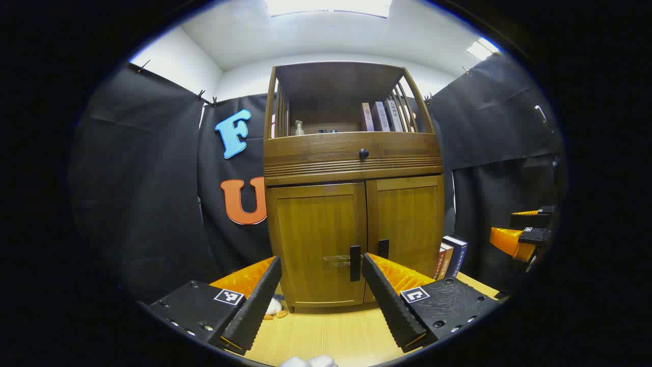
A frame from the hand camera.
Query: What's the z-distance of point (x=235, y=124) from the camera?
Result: The depth is 828 millimeters.
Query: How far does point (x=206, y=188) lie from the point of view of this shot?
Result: The camera is 775 millimeters from point (x=206, y=188).
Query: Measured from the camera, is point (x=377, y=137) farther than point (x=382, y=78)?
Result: No.
